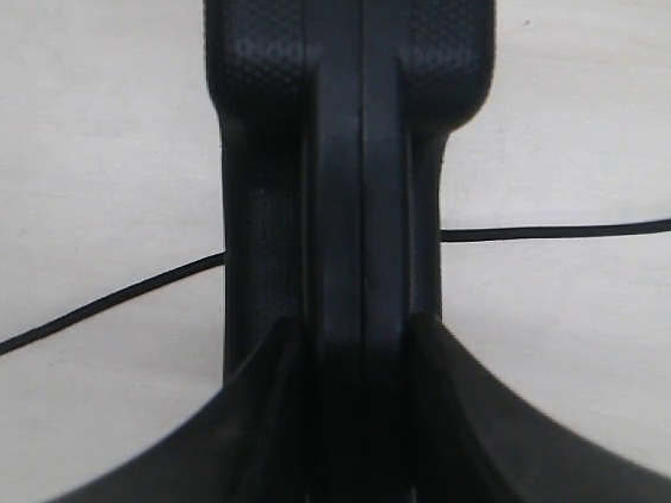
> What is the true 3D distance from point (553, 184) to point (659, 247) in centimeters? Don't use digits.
seven centimetres
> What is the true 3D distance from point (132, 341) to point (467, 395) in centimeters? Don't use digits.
twenty-seven centimetres
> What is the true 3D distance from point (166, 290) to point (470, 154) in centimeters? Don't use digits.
eighteen centimetres
